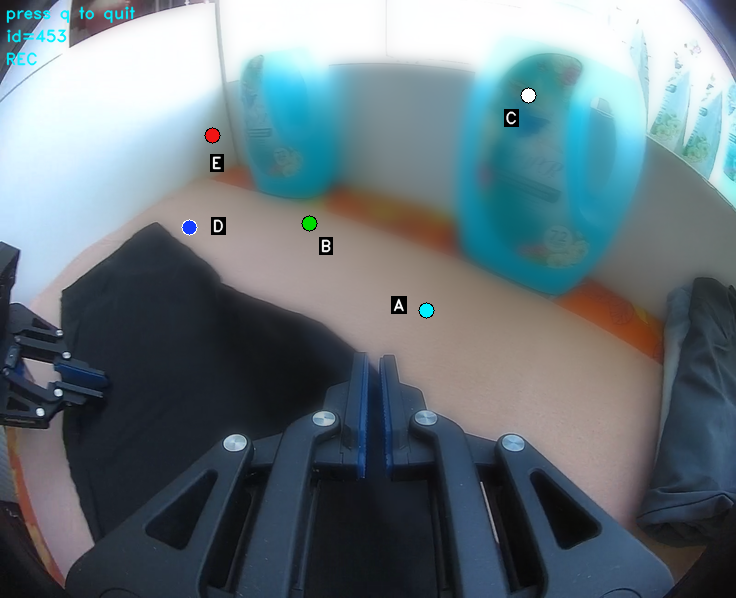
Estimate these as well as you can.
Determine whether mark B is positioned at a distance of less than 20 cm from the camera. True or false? false
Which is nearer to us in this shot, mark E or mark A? mark A
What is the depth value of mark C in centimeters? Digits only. 14.7
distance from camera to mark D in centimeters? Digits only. 33.5
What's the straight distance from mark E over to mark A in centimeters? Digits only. 55.5
